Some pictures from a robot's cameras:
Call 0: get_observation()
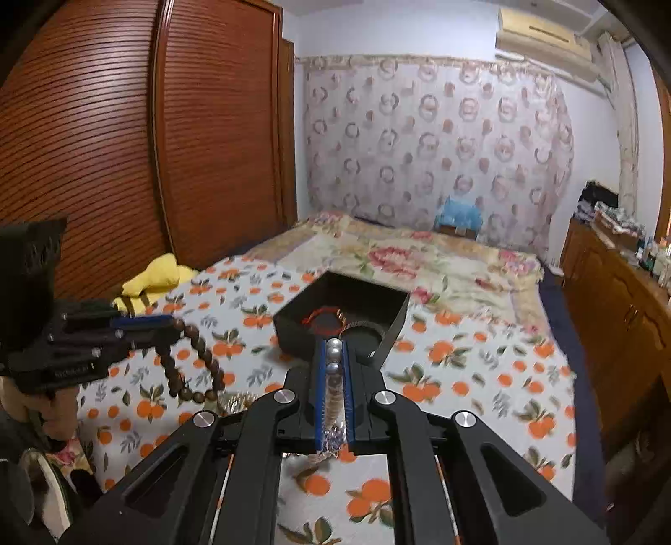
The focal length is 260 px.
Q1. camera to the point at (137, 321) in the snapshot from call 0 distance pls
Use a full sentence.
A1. The picture puts the point at (137, 321) in the snapshot from call 0 at a depth of 6.2in.

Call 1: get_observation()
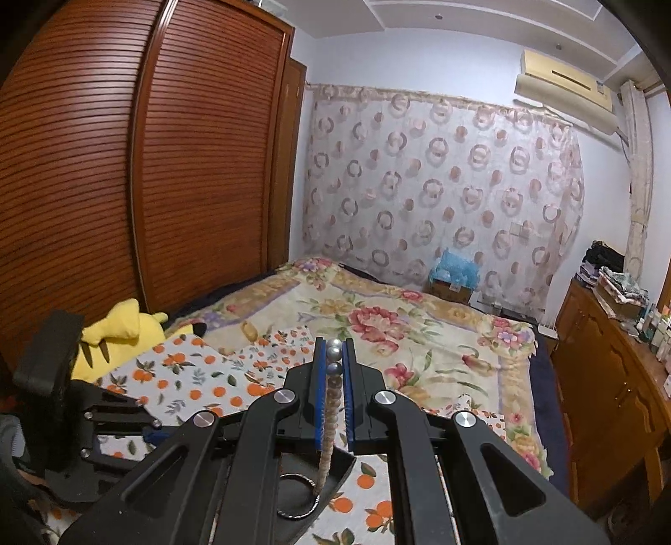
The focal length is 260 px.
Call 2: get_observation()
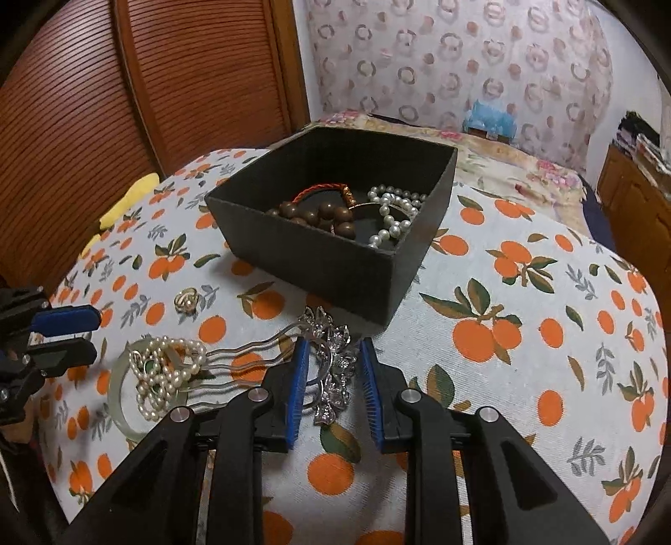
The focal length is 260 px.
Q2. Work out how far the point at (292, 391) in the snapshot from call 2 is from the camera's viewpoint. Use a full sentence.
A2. Seen from the camera, the point at (292, 391) in the snapshot from call 2 lies at a depth of 3.2in.

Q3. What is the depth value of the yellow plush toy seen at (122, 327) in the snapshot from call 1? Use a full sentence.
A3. The yellow plush toy seen at (122, 327) in the snapshot from call 1 is at a depth of 20.5in.

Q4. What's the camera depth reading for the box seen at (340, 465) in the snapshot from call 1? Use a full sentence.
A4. The range from the camera to the box seen at (340, 465) in the snapshot from call 1 is 9.5in.

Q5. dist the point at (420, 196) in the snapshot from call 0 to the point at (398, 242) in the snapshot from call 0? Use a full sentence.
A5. distance from the point at (420, 196) in the snapshot from call 0 to the point at (398, 242) in the snapshot from call 0 is roughly 34.9in

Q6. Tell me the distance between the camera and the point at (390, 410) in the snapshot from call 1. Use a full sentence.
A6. The point at (390, 410) in the snapshot from call 1 appears at a camera distance of 2.9in.

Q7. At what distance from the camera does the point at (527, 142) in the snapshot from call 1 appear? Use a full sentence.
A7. The z-distance from the camera to the point at (527, 142) in the snapshot from call 1 is 49.5in.

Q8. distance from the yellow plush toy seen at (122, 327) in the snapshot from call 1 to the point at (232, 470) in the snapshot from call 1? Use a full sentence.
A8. The distance from the yellow plush toy seen at (122, 327) in the snapshot from call 1 to the point at (232, 470) in the snapshot from call 1 is 28.8in.

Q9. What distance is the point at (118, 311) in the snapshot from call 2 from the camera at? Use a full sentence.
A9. Measured from the camera, the point at (118, 311) in the snapshot from call 2 is 6.7in away.

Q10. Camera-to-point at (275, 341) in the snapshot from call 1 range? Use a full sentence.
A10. The point at (275, 341) in the snapshot from call 1 lies at roughly 34.3in from the camera.

